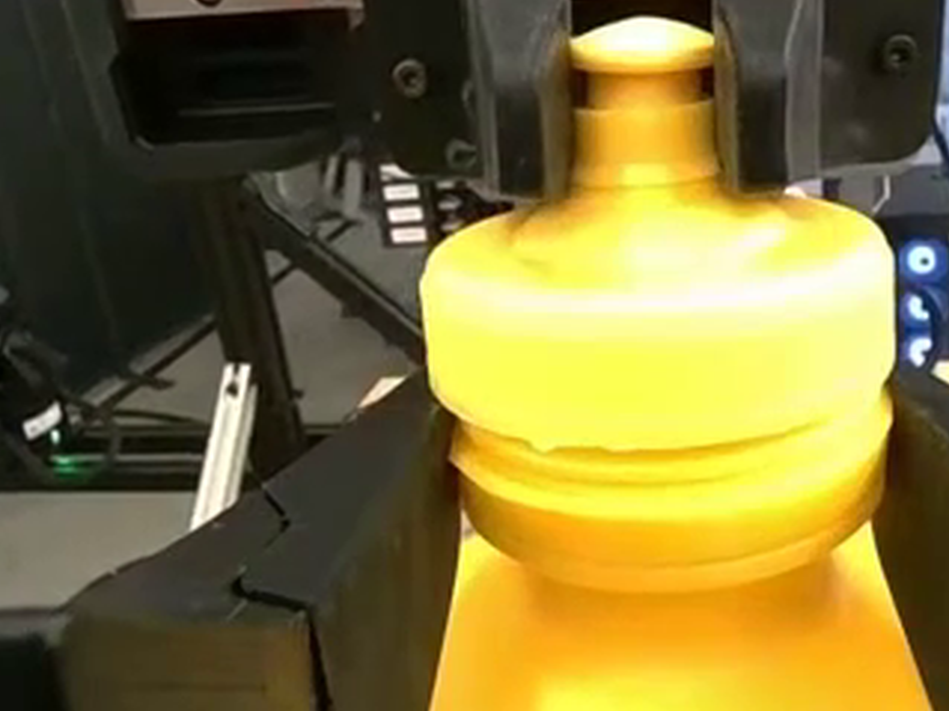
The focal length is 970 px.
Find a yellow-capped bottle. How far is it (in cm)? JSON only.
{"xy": [658, 313], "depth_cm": 7.4}
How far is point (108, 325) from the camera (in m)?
3.075
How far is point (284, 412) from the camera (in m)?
0.702
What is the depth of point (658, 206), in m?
0.086
